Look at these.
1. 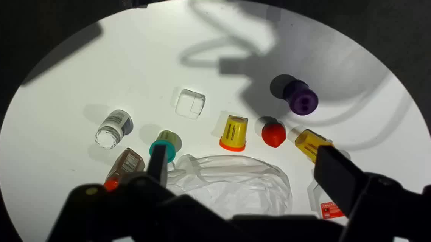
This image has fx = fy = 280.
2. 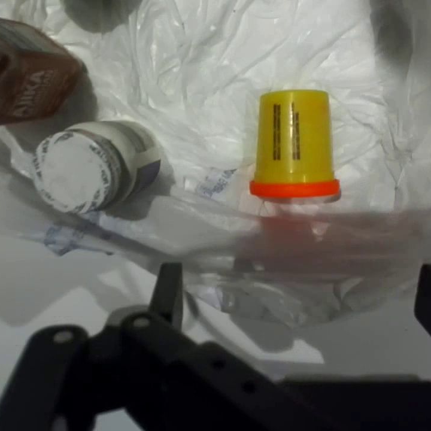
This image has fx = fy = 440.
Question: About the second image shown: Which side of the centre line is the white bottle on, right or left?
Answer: Left.

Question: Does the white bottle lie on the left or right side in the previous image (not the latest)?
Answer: Left.

